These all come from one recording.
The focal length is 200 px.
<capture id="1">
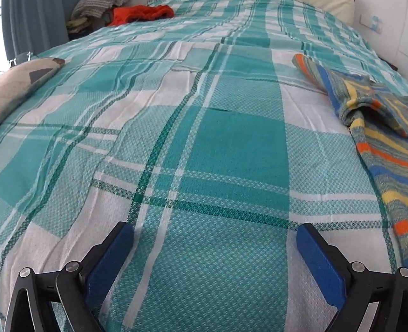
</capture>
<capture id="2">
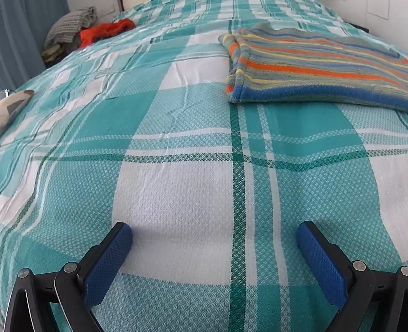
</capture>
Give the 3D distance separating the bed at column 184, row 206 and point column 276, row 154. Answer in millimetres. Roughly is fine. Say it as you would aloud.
Sixty-three millimetres.

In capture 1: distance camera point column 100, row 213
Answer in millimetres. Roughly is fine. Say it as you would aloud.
Ninety-nine millimetres.

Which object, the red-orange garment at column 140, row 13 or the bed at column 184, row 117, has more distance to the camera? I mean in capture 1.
The red-orange garment.

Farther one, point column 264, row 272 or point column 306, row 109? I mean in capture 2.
Point column 306, row 109.

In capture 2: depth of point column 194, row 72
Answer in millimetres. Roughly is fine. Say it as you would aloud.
Two hundred one millimetres.

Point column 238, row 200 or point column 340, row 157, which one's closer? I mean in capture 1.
Point column 238, row 200.

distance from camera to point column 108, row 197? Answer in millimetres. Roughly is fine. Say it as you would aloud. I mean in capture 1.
One hundred six millimetres.

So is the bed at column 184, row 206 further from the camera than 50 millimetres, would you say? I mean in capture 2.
Yes.

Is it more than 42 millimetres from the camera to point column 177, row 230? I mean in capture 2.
Yes.

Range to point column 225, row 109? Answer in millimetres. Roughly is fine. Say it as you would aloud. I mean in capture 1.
One hundred sixty-six millimetres.

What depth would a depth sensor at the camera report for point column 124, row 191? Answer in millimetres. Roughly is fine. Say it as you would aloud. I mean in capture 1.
One hundred nine millimetres.

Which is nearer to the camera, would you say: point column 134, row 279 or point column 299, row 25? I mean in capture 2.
Point column 134, row 279.

